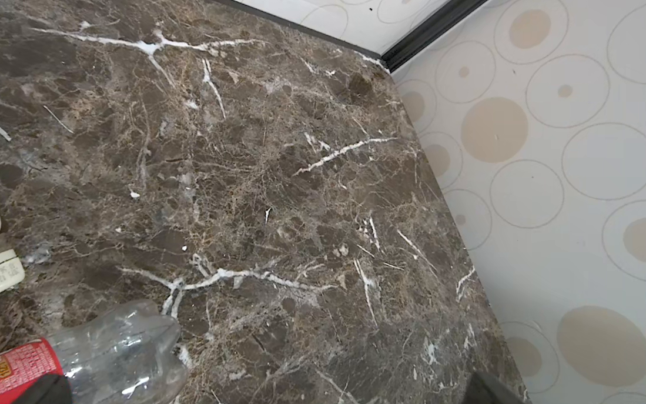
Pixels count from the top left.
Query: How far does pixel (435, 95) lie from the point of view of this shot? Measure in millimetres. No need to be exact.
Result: 775 mm.
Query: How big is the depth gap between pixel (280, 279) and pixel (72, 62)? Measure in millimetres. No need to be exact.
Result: 82 mm.
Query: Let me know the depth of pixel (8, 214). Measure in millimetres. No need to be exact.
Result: 227 mm.
